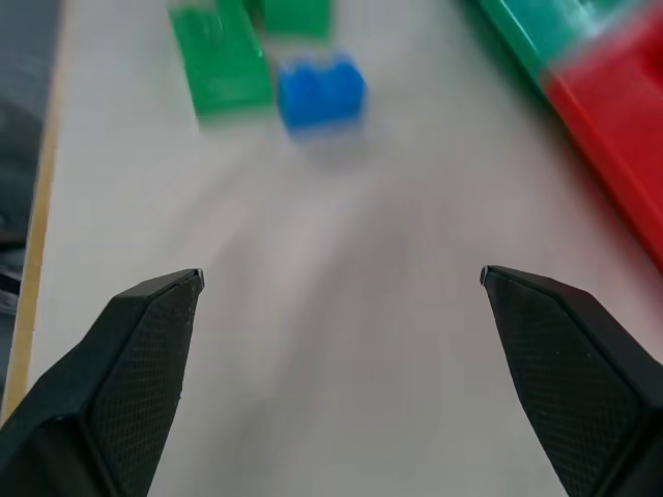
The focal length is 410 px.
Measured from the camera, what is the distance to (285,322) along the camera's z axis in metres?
0.13

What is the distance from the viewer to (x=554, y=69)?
163 mm

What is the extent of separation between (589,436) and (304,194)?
0.389 ft

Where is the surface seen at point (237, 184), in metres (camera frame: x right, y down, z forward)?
(-0.034, -0.024, 0.158)

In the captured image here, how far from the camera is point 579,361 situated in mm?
67

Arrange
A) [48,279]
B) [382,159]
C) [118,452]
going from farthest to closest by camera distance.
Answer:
[382,159], [48,279], [118,452]

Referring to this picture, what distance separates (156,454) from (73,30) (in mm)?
200

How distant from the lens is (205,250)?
14.2 cm

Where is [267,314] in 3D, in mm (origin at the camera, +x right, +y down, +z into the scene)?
(-19, 22, 132)

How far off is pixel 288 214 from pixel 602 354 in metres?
0.11

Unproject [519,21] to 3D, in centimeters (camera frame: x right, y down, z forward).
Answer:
(8.3, -9.7, 17.4)

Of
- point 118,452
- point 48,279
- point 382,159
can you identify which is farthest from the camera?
point 382,159

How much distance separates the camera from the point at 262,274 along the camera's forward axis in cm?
13.9

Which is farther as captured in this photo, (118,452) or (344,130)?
(344,130)

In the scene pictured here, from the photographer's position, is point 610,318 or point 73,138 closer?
point 610,318

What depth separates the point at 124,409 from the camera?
6.3 cm

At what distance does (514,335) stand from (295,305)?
69 millimetres

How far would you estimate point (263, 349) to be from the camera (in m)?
0.12

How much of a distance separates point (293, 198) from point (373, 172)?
3.5cm

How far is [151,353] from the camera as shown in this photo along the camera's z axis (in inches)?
2.84

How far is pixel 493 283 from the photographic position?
0.328ft

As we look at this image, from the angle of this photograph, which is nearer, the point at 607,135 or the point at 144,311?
the point at 144,311
